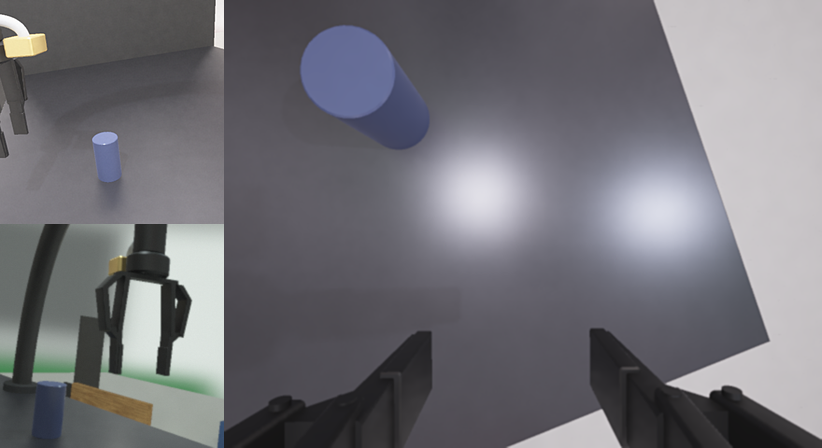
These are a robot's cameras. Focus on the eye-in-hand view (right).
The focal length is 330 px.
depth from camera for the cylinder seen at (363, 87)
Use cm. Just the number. 16.6
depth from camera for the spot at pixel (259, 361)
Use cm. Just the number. 24.6
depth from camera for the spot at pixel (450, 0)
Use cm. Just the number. 24.7
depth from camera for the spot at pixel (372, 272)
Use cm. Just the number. 24.9
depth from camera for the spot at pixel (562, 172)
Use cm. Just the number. 25.5
